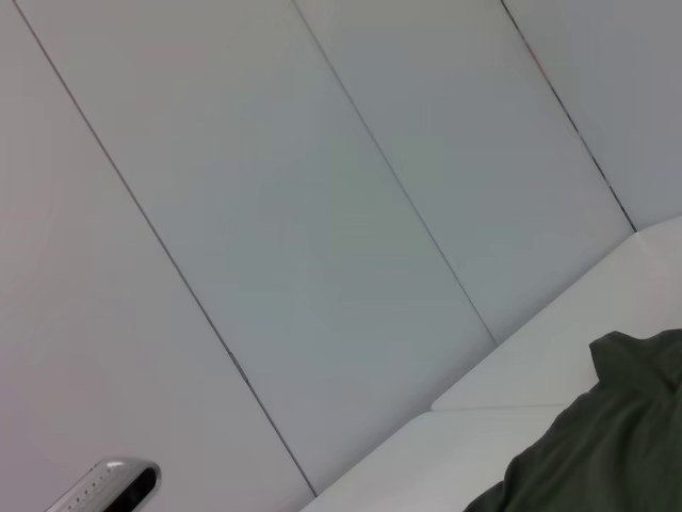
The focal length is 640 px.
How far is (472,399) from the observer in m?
0.881

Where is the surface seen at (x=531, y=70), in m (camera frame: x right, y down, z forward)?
(0.337, -0.343, 1.189)

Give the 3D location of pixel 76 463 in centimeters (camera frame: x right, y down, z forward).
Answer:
(-32.6, 24.7, 78.6)

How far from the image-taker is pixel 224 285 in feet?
2.977

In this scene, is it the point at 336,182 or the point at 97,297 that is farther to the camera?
the point at 336,182

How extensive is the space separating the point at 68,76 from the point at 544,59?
2.637 ft

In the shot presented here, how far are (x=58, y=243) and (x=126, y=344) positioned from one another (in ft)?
0.504

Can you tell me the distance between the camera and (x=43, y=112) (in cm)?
84.8

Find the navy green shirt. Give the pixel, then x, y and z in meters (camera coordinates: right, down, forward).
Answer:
(597, 427), at (0.225, 0.151, 0.584)

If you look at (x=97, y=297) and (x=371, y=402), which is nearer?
(x=97, y=297)

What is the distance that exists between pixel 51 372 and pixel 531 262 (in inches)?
30.61

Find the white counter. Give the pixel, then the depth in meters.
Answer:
(482, 415), 0.809 meters

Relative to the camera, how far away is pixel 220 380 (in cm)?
87.8

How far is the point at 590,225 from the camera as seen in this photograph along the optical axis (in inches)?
47.28

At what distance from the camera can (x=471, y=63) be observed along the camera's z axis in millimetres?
1143

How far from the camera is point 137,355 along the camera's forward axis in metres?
0.841

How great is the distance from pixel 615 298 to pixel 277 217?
506 mm

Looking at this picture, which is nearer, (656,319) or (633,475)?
(633,475)

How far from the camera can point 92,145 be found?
86.8 cm
